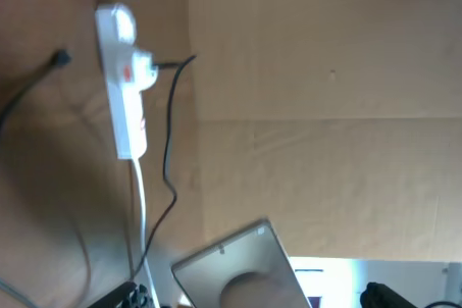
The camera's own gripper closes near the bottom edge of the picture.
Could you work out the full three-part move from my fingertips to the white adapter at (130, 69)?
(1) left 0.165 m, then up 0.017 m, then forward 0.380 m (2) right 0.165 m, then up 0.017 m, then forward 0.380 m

(1) left 0.165 m, then up 0.017 m, then forward 0.380 m

